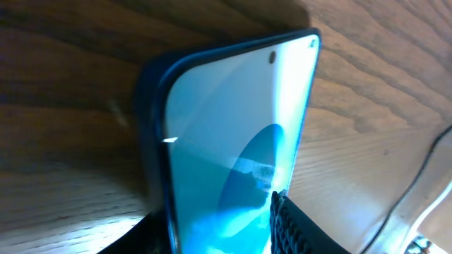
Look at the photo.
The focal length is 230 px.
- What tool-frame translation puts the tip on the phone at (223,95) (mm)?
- About 0 mm to the left, 50 mm up and 3 mm back.
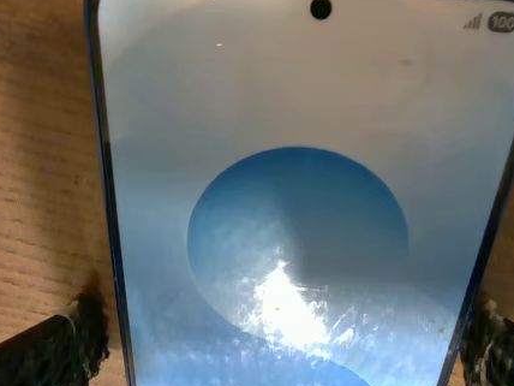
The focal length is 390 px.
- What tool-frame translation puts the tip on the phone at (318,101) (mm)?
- About 6 mm to the right, 57 mm up and 6 mm back.
